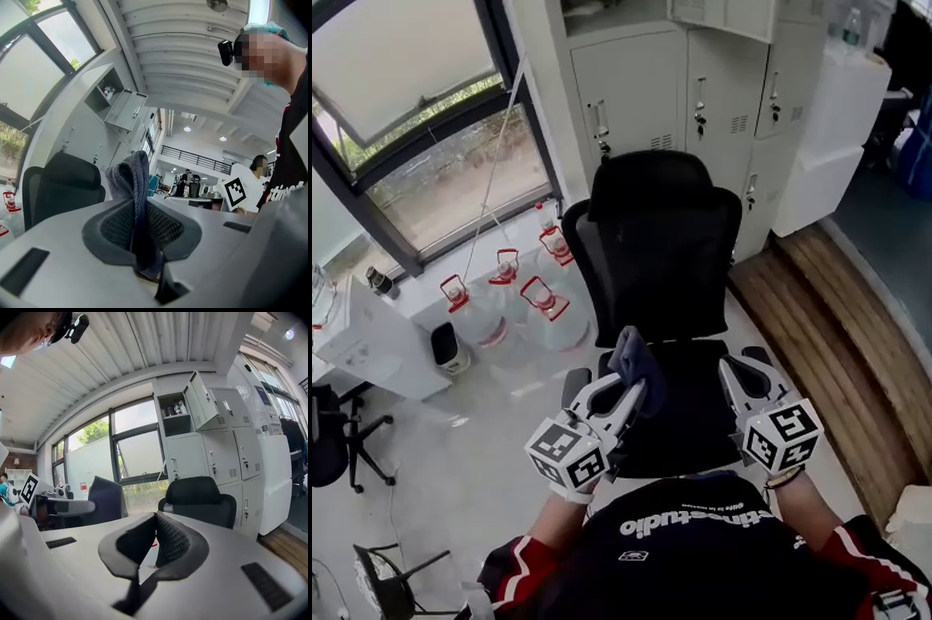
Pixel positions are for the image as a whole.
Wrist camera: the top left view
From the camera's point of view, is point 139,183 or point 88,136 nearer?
point 139,183

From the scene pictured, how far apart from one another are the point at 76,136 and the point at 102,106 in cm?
45.9

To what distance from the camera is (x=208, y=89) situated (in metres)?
1.517

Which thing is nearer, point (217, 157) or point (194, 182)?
point (194, 182)

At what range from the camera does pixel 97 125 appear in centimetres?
61.7

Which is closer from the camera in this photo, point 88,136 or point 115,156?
point 88,136

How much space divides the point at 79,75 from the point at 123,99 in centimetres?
67.8

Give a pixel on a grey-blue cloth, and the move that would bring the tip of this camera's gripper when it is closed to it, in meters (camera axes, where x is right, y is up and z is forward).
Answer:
[135, 198], offset (-0.008, 0.004, -0.019)

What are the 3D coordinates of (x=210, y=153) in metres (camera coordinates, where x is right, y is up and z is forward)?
(4.724, 0.014, 7.275)

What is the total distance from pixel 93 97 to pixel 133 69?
1.284 m

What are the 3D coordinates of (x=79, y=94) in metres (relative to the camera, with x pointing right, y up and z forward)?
(-0.510, 0.430, 0.440)

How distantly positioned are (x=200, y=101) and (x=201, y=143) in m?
6.487

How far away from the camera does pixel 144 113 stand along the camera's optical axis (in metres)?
2.607

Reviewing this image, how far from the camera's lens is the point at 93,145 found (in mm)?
632

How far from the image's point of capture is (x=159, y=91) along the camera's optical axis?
1.936 metres

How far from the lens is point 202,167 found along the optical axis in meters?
7.359

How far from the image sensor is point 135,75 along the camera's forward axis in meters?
1.440

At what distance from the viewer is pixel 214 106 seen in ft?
5.476
